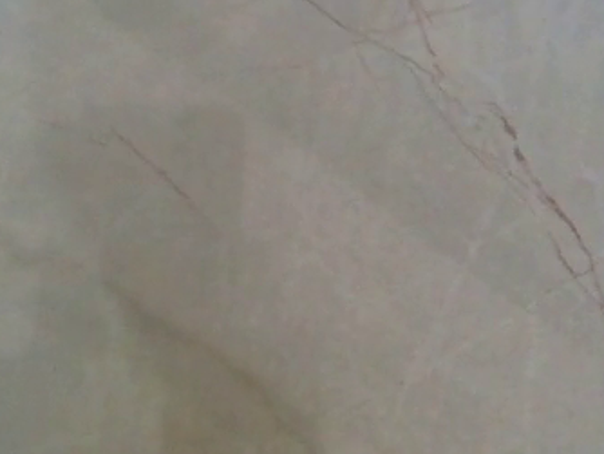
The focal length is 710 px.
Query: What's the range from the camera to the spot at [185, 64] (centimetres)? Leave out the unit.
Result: 9.0
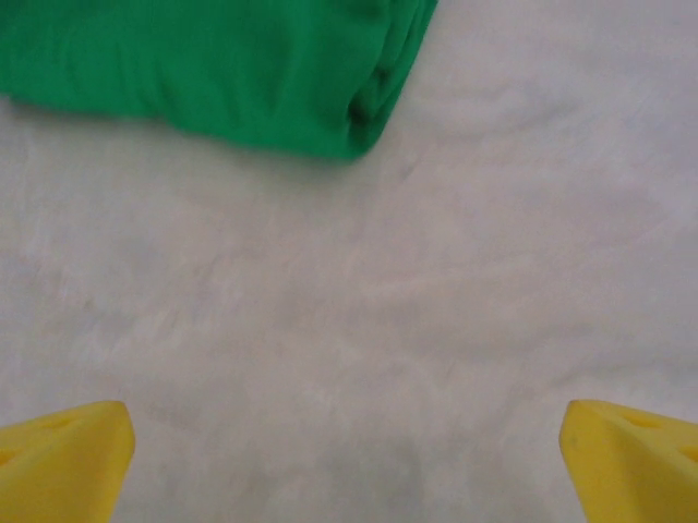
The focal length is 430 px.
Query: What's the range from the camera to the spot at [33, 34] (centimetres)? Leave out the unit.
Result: 17.6
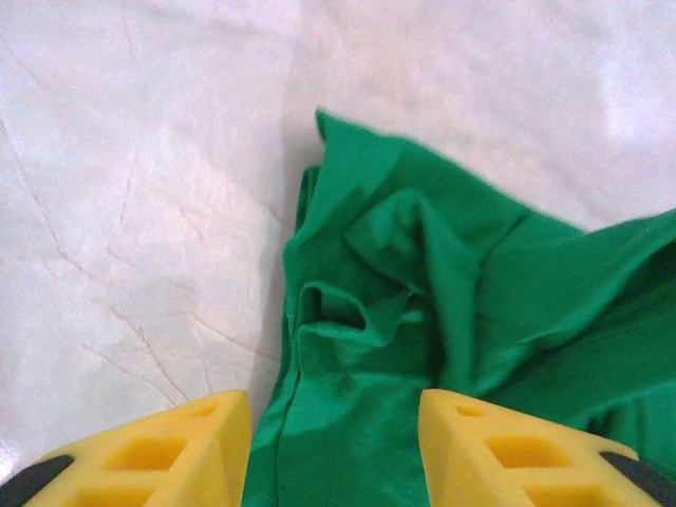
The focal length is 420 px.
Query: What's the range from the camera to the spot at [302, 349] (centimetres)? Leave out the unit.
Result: 15.1
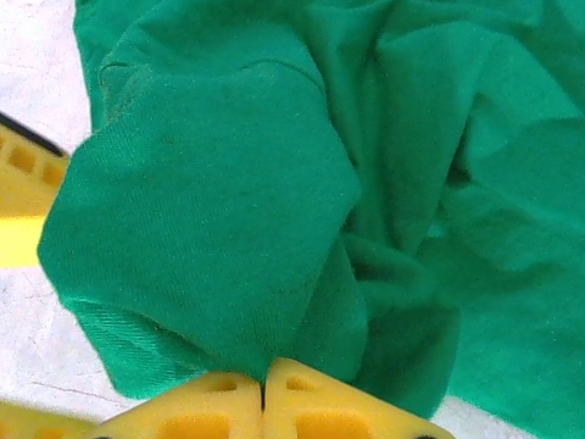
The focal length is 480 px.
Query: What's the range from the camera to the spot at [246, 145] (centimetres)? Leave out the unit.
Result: 11.3
